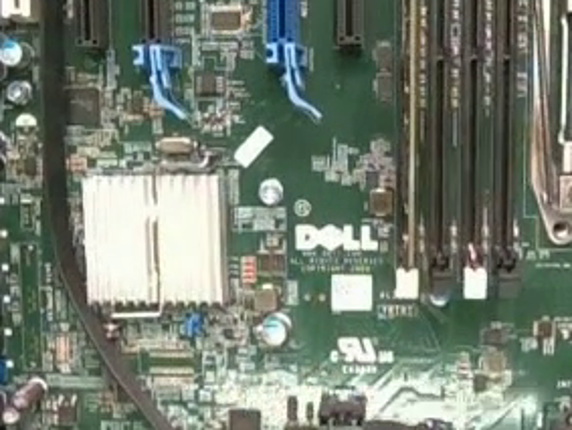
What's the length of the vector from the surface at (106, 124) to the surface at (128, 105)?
0.010 meters
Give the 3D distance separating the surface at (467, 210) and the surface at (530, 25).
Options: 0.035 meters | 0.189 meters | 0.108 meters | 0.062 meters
0.062 meters
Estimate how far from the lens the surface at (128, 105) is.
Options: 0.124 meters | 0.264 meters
0.264 meters
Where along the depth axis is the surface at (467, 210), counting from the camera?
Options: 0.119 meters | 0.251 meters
0.251 meters
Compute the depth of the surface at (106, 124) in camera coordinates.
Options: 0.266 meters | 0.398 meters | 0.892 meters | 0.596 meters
0.266 meters
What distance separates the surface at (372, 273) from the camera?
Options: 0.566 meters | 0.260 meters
0.260 meters
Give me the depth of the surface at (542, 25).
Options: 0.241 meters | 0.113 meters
0.241 meters
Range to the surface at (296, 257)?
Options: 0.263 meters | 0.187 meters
0.263 meters
